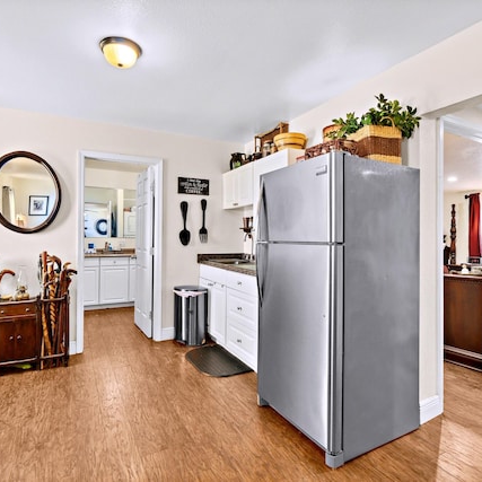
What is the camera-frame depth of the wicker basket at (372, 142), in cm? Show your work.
Opposite edges: (349, 138), (402, 138)
Actual size across the view ≈ 33.8 cm
Apparent size = 402 − 349 = 53 px
Focal length ≈ 340 px
Depth = focal length × actual size ÷ apparent size = 340 × 33.8 ÷ 53 = 216.8 cm
